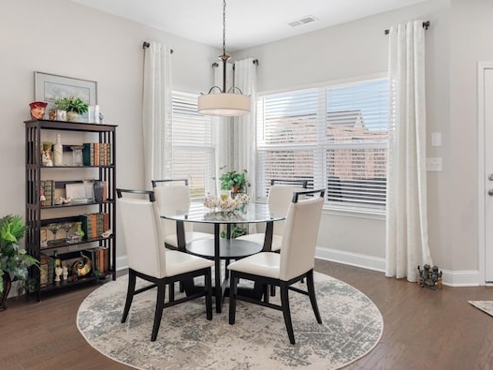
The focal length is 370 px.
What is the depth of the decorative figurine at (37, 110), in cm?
336.7
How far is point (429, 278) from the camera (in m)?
3.586
